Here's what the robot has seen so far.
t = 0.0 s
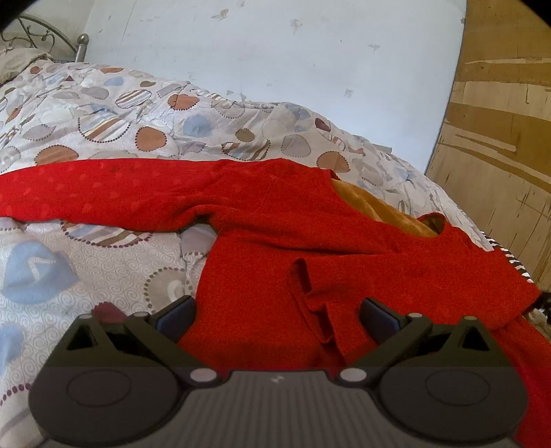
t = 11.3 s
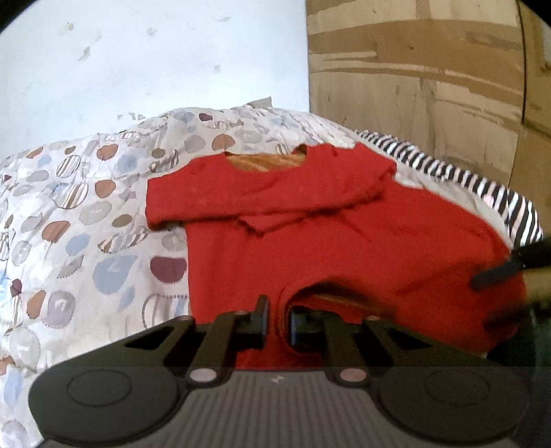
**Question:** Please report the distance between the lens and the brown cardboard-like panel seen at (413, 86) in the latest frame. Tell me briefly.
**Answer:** Roughly 808 millimetres.

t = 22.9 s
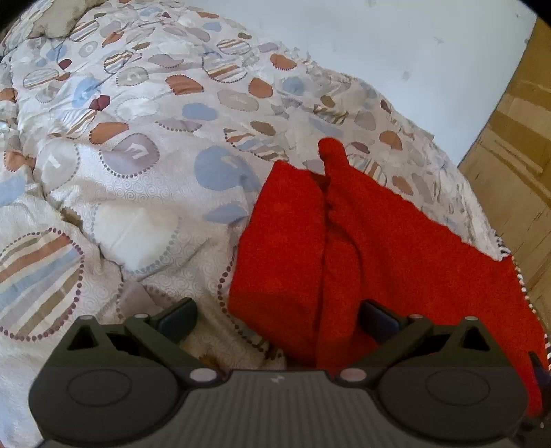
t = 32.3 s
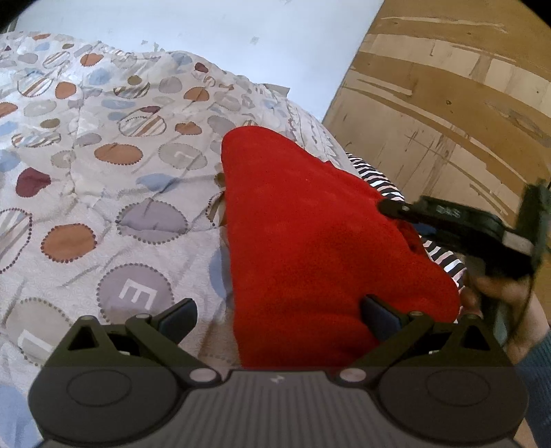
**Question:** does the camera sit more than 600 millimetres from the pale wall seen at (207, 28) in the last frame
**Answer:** yes

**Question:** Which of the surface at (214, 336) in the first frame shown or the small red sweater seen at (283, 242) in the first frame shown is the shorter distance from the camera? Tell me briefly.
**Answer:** That's the surface at (214, 336) in the first frame shown.

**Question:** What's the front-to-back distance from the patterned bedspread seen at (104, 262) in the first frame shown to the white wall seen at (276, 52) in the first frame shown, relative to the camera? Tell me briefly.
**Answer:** Just about 923 millimetres.

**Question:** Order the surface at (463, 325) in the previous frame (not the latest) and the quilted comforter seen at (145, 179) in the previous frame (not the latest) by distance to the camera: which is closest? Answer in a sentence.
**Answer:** The surface at (463, 325) in the previous frame (not the latest) is the nearer one.

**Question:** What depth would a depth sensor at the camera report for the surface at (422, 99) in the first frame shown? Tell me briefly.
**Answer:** It's about 1124 millimetres away.

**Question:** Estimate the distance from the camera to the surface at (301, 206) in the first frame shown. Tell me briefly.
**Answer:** It's roughly 239 millimetres from the lens.

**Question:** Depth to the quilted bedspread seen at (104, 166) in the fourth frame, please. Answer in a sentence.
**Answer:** The camera is 227 millimetres from the quilted bedspread seen at (104, 166) in the fourth frame.

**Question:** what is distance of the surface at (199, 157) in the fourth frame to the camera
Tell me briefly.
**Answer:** 326 millimetres or so.

